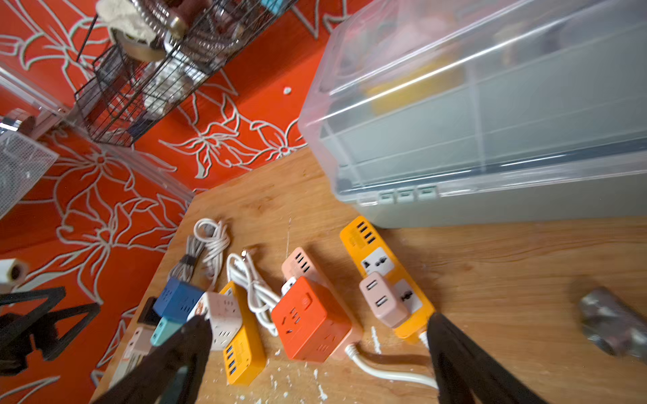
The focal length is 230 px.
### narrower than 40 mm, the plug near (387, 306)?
yep

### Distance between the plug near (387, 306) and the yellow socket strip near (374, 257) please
89 mm

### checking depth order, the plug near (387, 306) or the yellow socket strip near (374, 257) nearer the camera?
the plug

